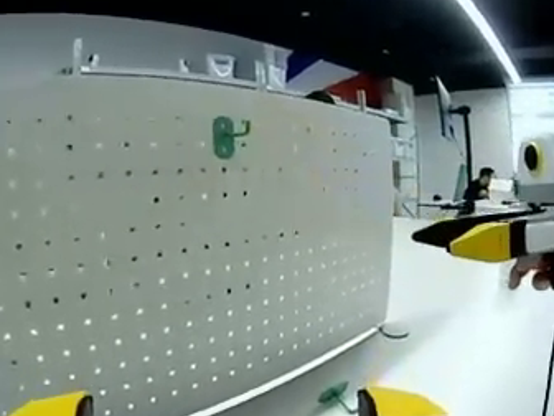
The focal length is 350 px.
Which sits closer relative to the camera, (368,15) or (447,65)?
(368,15)

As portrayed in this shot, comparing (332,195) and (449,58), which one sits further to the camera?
(449,58)

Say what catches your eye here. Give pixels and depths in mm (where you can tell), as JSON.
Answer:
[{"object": "cable", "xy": [394, 332]}, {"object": "white perforated mounting plate", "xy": [117, 245], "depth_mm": 282}, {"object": "white table", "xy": [465, 344], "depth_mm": 502}]

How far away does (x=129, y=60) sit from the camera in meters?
2.570

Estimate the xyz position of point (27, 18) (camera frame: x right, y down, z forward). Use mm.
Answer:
(-1894, -1581, 1950)

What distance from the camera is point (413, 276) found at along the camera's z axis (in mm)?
918

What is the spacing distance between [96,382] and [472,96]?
633.7 centimetres

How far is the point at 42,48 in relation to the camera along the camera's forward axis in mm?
2071

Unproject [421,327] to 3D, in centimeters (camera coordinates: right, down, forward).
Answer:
(27.6, 21.4, 58.6)

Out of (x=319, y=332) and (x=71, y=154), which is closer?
(x=71, y=154)

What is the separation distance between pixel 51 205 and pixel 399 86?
540.7 centimetres

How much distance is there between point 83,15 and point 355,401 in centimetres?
312.8

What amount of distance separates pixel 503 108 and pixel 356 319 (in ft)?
19.551

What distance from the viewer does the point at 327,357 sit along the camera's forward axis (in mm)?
493

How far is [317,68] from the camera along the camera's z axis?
423.2cm

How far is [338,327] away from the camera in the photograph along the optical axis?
51.1 cm

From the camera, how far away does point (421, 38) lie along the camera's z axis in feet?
12.104

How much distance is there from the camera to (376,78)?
15.981 ft
